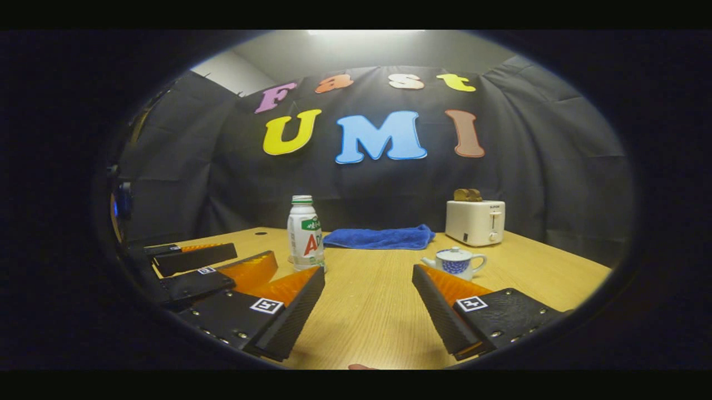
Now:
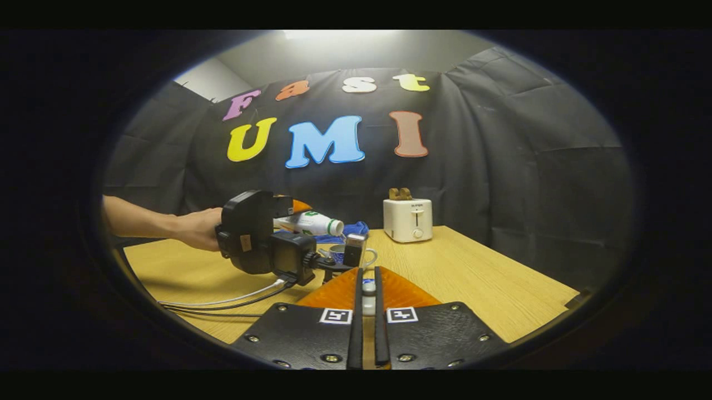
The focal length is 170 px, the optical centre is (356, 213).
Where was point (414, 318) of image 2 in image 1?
on the gripper
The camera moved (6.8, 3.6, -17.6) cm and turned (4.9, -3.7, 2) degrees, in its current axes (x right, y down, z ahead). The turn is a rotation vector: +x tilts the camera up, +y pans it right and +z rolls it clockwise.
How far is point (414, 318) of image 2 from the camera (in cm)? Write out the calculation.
In image 1: it moves with the camera, so can't triangulate
Depth: about 6.0 cm
